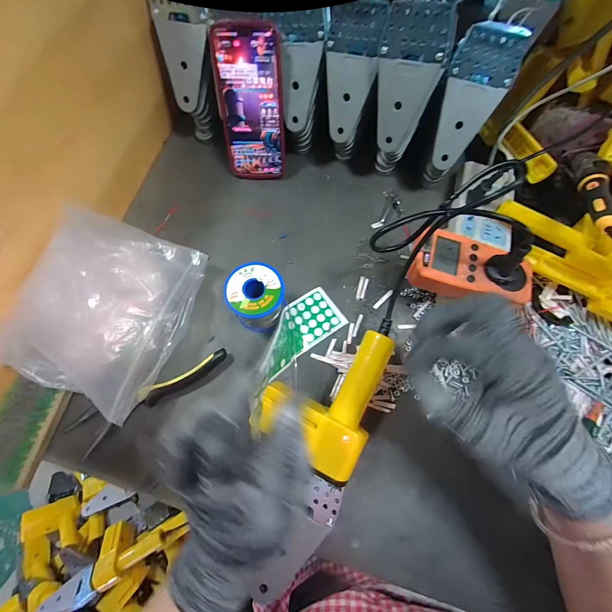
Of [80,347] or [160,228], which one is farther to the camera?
[160,228]

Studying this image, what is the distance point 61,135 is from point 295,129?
0.271 metres

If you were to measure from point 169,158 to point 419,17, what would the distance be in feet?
1.255

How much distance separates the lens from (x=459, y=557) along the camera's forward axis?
11.67 inches

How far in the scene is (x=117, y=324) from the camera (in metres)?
0.301

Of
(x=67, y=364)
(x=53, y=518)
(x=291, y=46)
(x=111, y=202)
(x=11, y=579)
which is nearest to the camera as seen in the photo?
(x=67, y=364)

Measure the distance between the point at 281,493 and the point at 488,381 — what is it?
0.147m

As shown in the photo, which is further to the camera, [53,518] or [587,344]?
[53,518]

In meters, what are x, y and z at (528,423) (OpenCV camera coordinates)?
(0.130, 0.069, 0.168)

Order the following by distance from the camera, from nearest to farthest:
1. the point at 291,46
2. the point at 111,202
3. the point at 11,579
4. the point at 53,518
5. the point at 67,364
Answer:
the point at 67,364
the point at 291,46
the point at 111,202
the point at 53,518
the point at 11,579

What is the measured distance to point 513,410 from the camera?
0.561 ft

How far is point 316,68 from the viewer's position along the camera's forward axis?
1.184 feet

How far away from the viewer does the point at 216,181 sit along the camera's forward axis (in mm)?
449

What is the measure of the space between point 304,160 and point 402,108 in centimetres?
16.1

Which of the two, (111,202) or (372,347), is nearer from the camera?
(372,347)

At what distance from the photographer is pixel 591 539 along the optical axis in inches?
7.23

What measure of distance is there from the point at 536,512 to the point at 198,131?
0.610 m

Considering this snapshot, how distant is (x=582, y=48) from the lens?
33.5 centimetres

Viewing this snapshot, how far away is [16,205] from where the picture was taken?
0.279 metres

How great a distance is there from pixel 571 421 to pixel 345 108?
1.317 ft

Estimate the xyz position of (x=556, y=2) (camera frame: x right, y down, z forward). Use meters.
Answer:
(0.299, -0.362, 0.345)

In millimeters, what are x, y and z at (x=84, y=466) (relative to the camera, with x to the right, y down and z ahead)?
(-236, 171, 308)

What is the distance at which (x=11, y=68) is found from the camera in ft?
0.827
